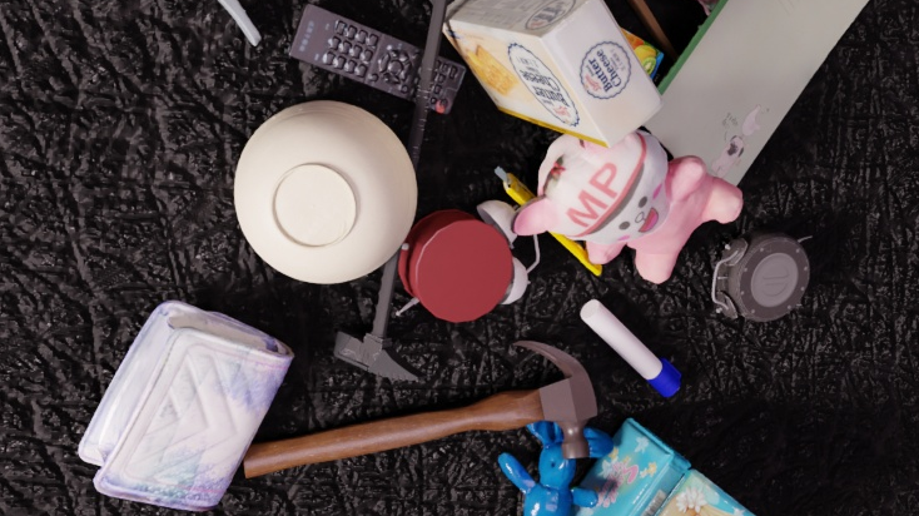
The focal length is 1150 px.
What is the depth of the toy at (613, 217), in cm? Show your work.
Edges: (548, 146), (737, 217)
Actual size ≈ 17.7 cm
Apparent size = √((737 − 548)² + (217 − 146)²) = 202 px
Depth = focal length × actual size / apparent size = 1150 × 17.7 / 202 = 100.8 cm
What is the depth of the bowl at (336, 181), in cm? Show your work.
Edges: (232, 193), (417, 193)
Actual size ≈ 14.6 cm
Apparent size = 417 − 232 = 185 px
Depth = focal length × actual size / apparent size = 1150 × 14.6 / 185 = 90.8 cm
